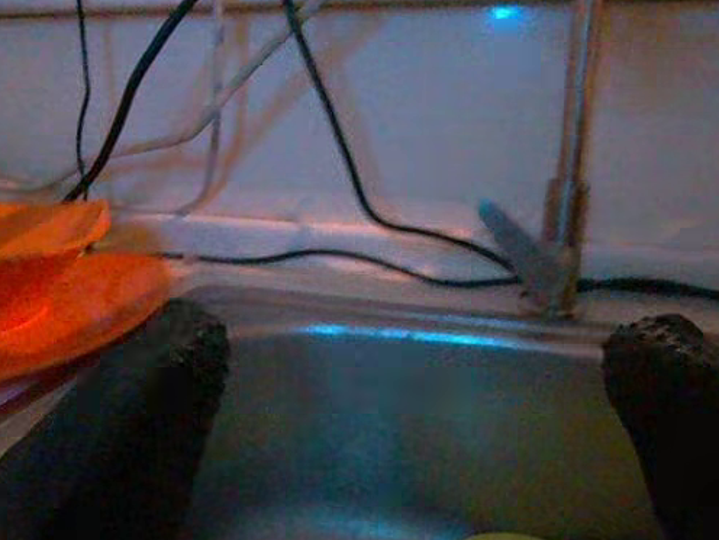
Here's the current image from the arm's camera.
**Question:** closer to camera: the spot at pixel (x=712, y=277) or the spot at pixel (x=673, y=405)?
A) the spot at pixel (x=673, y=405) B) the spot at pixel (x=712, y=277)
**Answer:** A)

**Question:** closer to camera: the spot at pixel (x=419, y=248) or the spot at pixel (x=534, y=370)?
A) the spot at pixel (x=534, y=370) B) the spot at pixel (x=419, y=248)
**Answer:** A)

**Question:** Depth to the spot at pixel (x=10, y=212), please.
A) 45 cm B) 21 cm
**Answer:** A)

